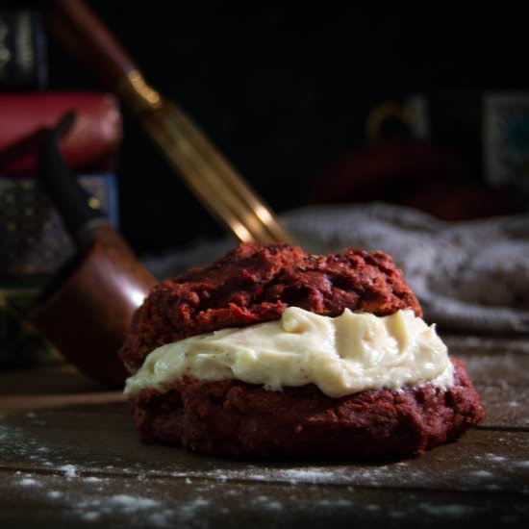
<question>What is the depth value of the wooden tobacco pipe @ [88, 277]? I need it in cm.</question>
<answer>From where the picture was taken, the wooden tobacco pipe @ [88, 277] is about 41.6 cm away.</answer>
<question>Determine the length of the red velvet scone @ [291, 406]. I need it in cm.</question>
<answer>End to end, the red velvet scone @ [291, 406] spans about 7.4 cm.</answer>
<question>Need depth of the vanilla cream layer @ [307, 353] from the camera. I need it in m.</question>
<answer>The vanilla cream layer @ [307, 353] has a depth from the camera of 0.328 m.</answer>
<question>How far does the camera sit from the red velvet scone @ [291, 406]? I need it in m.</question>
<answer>The red velvet scone @ [291, 406] appears at a camera distance of 0.327 m.</answer>
